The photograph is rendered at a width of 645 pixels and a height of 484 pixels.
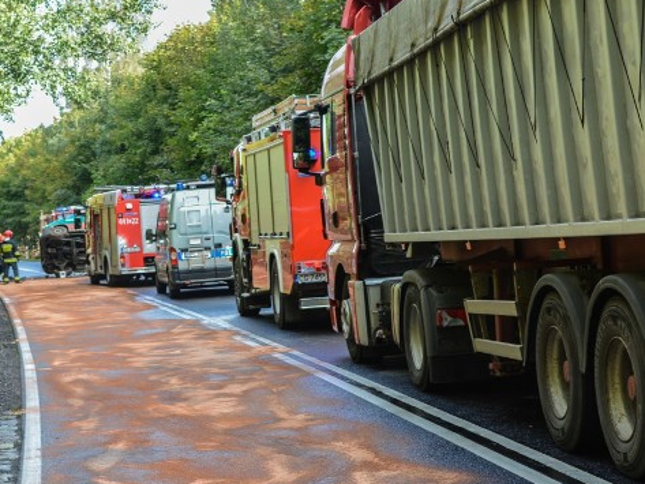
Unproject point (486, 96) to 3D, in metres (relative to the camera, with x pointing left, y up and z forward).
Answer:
(-1.17, 1.04, 10.07)

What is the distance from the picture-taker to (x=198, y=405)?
13.1 meters

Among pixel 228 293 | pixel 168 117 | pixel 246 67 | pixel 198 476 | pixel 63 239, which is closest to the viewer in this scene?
pixel 198 476

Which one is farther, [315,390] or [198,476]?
[315,390]

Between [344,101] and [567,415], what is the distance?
6738 millimetres

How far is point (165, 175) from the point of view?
73890mm

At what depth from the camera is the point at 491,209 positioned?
1023cm

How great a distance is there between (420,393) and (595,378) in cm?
446

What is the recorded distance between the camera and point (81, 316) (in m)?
28.0

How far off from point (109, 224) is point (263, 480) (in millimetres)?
33832

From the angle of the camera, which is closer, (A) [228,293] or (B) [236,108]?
(A) [228,293]

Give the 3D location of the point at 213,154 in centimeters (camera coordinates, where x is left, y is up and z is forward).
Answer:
(437, 350, 5595)

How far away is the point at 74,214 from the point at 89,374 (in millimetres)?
46437

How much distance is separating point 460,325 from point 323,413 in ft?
4.76

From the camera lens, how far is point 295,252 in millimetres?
20424

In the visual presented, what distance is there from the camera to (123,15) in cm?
3828

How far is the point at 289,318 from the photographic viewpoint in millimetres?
21580

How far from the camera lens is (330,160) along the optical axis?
622 inches

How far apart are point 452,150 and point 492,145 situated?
1.11m

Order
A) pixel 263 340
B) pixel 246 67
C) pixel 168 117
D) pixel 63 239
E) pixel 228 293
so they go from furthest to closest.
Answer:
pixel 168 117 → pixel 63 239 → pixel 246 67 → pixel 228 293 → pixel 263 340

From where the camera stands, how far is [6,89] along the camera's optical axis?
3021 centimetres

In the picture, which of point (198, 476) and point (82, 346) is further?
point (82, 346)

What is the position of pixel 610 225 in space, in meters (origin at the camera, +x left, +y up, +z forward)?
(-1.60, 0.09, 7.87)
